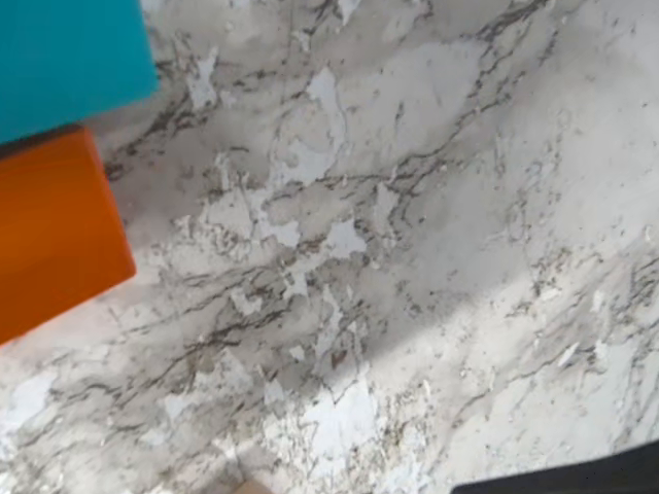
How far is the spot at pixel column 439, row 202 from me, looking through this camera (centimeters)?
19 centimetres
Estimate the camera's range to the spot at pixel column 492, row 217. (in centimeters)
21 centimetres
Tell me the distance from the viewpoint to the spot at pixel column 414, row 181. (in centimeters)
19 centimetres
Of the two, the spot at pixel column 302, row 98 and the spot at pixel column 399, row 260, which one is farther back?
the spot at pixel column 399, row 260
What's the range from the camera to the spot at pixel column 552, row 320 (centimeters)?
24 centimetres
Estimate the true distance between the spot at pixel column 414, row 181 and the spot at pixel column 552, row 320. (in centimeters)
8 centimetres
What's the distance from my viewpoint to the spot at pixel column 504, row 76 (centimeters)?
20 centimetres
